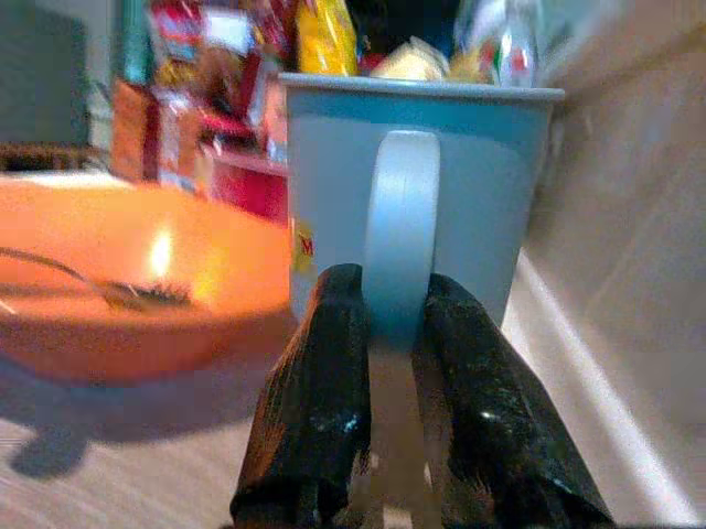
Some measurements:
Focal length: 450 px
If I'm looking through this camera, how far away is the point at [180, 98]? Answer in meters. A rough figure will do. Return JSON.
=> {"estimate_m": 0.53}
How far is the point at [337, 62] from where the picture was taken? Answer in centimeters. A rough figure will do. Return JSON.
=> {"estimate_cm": 48}
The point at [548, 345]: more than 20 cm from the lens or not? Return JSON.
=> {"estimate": true}
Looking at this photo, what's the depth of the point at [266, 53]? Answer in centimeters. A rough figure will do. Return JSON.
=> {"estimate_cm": 49}
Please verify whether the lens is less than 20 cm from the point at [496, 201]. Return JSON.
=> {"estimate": true}
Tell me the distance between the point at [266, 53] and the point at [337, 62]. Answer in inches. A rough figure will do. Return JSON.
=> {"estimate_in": 3}
